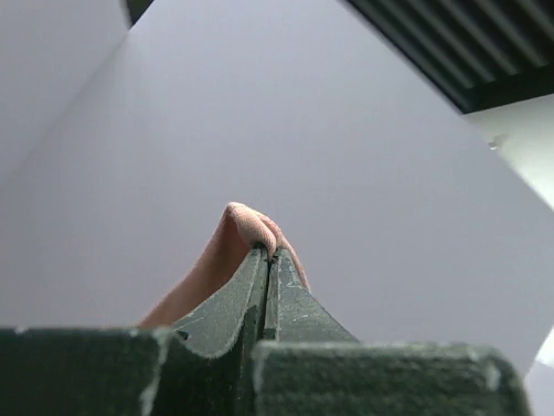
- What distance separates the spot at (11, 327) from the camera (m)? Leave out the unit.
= 0.78
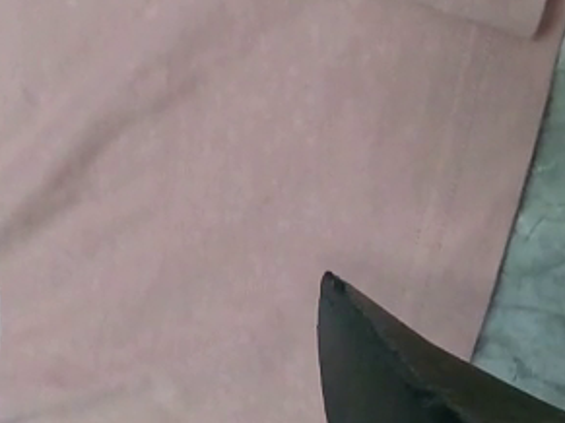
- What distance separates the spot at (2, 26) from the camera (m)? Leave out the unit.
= 0.29
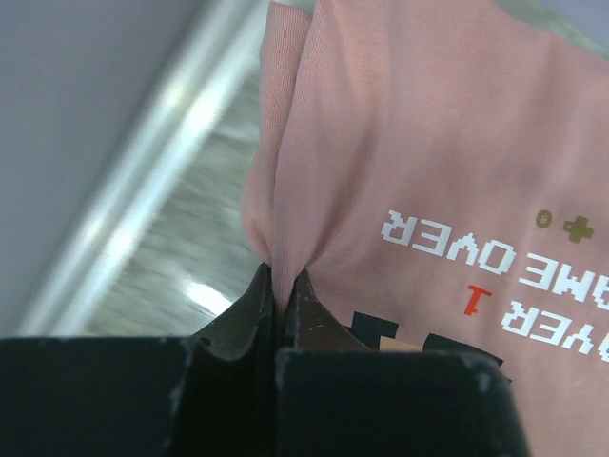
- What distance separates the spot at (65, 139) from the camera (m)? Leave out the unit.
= 0.18
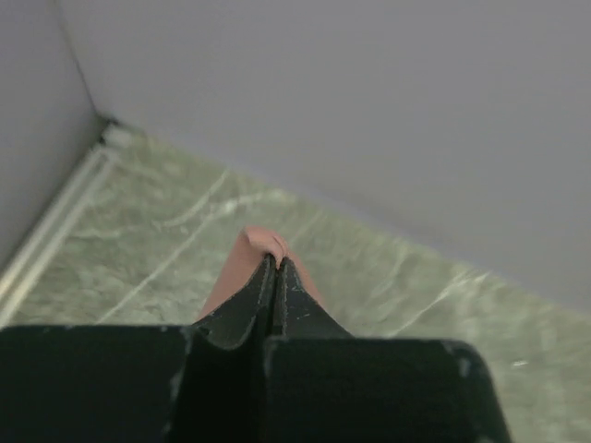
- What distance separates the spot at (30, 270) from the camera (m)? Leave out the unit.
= 0.34
